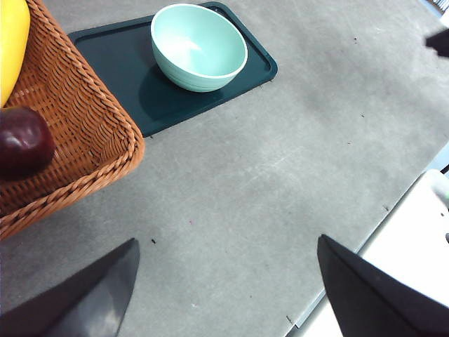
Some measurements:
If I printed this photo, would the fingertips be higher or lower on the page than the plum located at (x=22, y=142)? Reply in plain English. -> The fingertips are lower in the photo.
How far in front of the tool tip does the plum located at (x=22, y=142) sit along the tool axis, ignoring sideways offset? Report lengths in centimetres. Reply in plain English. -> Only counting the approach direction, the plum located at (x=22, y=142) is forward of the fingertip plane by 13.9 centimetres.
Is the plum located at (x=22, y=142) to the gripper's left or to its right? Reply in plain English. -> From the hand's current position, the plum located at (x=22, y=142) is to the left.
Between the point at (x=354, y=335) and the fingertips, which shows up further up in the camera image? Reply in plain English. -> The fingertips are further up in the camera image.
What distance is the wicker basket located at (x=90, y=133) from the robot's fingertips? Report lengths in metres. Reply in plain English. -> The separation between the fingertips and the wicker basket located at (x=90, y=133) measures 0.252 metres.
